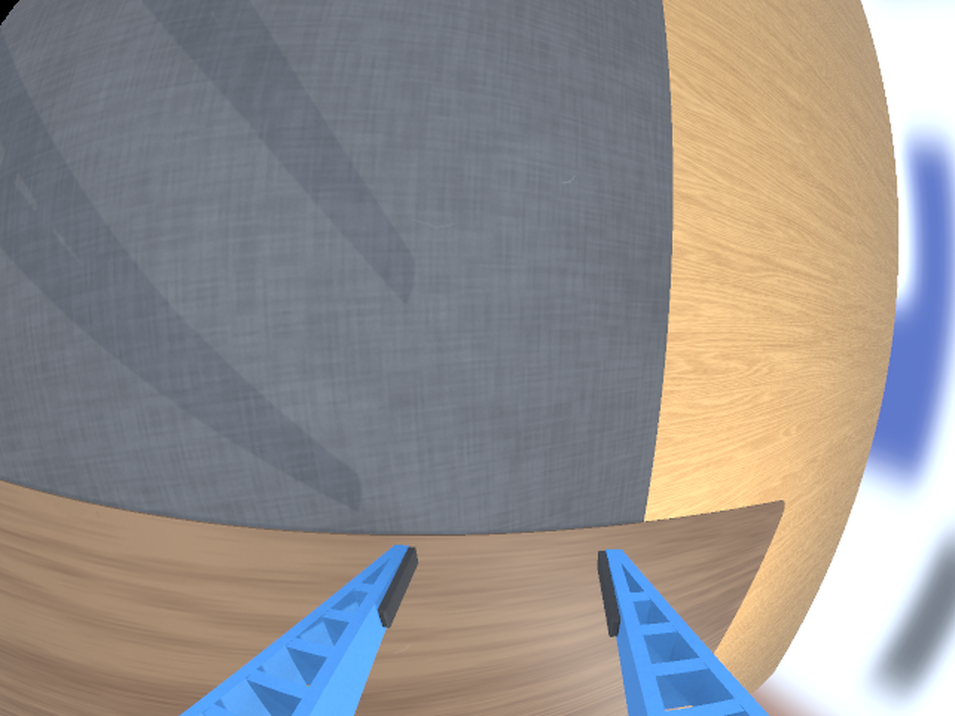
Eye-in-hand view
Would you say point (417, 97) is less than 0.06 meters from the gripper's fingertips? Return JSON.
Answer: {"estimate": false}
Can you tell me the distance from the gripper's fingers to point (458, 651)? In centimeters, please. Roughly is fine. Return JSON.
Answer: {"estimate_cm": 6}
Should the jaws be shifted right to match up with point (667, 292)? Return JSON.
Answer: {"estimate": true}
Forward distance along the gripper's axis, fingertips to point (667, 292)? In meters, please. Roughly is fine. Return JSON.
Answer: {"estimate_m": 0.05}
